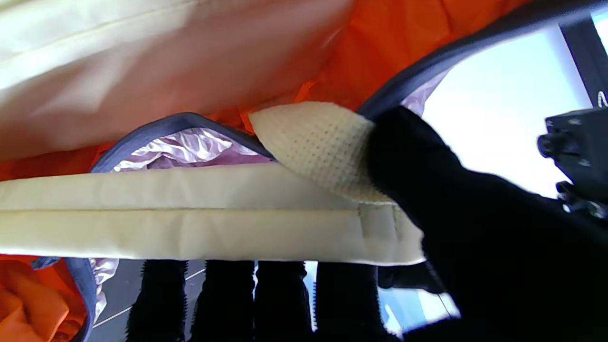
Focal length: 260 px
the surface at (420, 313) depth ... 82.7 cm
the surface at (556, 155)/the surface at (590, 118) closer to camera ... the surface at (590, 118)
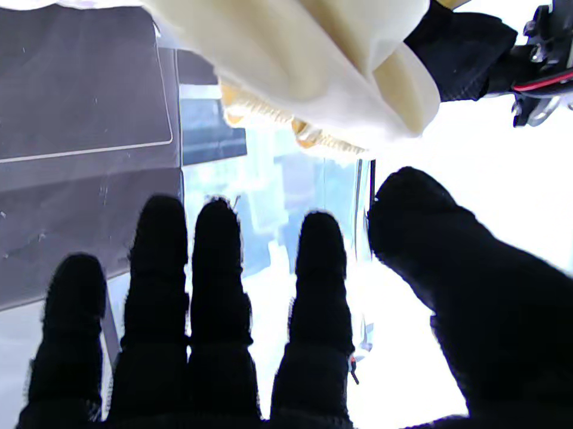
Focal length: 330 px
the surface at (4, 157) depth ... 37.6 cm
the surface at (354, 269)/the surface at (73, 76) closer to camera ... the surface at (73, 76)
